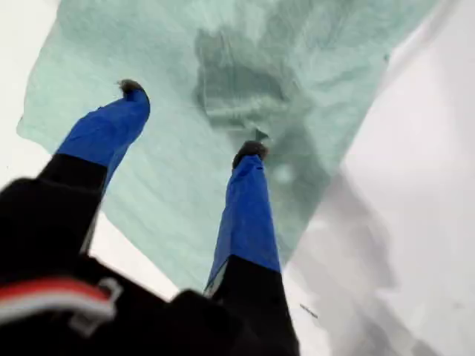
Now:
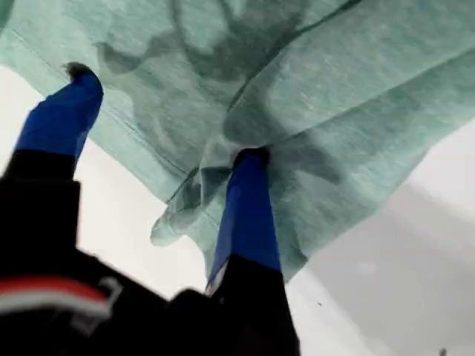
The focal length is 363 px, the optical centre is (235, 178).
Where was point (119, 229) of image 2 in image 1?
[107, 229]
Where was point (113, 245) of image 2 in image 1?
[104, 242]
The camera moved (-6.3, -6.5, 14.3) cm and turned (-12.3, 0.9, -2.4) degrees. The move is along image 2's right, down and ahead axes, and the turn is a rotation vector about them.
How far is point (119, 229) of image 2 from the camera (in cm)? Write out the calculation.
Same point in image 1: (107, 229)
Lens distortion: small
Corrected for the turn = (107, 229) rotated by (12.3, -0.9, 2.4) degrees = (101, 145)
Parallax in y = 145 - 229 = -84 px
Pixels from centre = 145 - 178 = -33 px
Depth = (focal length * move down - pixels from centre * move ahead) / parallax = (363 * (-6.5) - (-33) * 14.3) / (-84) = (-2359.5 - (-471.9)) / (-84) = -1887.6 / (-84) = 22.5 cm
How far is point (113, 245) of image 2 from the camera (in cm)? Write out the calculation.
Same point in image 1: (104, 242)
Lens distortion: small
Corrected for the turn = (104, 242) rotated by (12.3, -0.9, 2.4) degrees = (98, 158)
Parallax in y = 158 - 245 = -87 px
Pixels from centre = 158 - 178 = -20 px
Depth = (focal length * move down - pixels from centre * move ahead) / parallax = (363 * (-6.5) - (-20) * 14.3) / (-87) = (-2359.5 - (-286)) / (-87) = -2073.5 / (-87) = 23.8 cm
